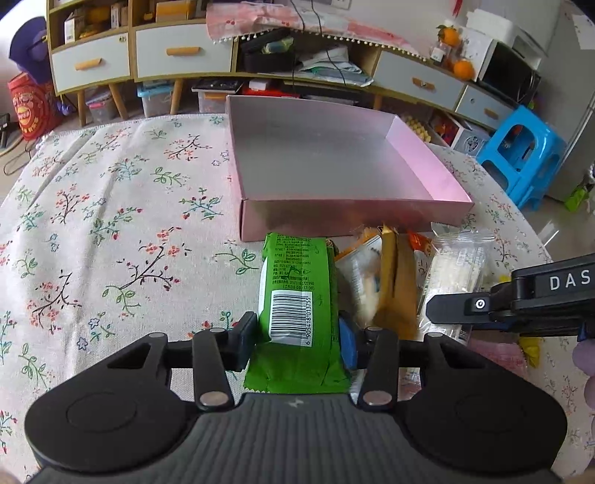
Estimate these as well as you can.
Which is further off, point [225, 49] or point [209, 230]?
Point [225, 49]

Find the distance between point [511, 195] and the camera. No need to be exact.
103 centimeters

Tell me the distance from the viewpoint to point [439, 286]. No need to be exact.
17 centimeters

